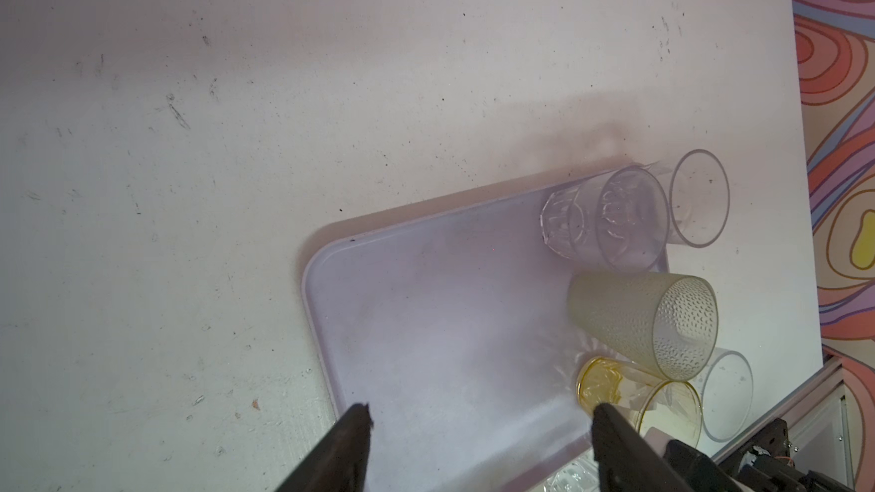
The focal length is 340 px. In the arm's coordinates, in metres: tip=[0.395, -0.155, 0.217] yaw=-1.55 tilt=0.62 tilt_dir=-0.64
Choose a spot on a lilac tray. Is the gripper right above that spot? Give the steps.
Lilac tray: at (450, 341)
Going straight down, the gripper lands at: (380, 305)
Gap right in the image: about 0.061 m
Gap up in the image: about -0.037 m
Image right, in the arm's axes = (cos(yaw), sin(yaw)) = (cos(-1.55), sin(-1.55)) = (0.021, -1.000)
Image up, in the arm's axes = (-sin(yaw), cos(yaw)) = (1.000, 0.021)
Move = gap right * image right + gap up * image up = 0.061 * (0.021, -1.000) + (-0.037) * (1.000, 0.021) = (-0.036, -0.062) m
New position = tip + move = (0.395, -0.155) + (-0.036, -0.062) = (0.359, -0.217) m
Distance to move = sqrt((-0.036)^2 + (-0.062)^2) = 0.072 m
Lined up (within 0.02 m)? 0.072 >= 0.02, so no
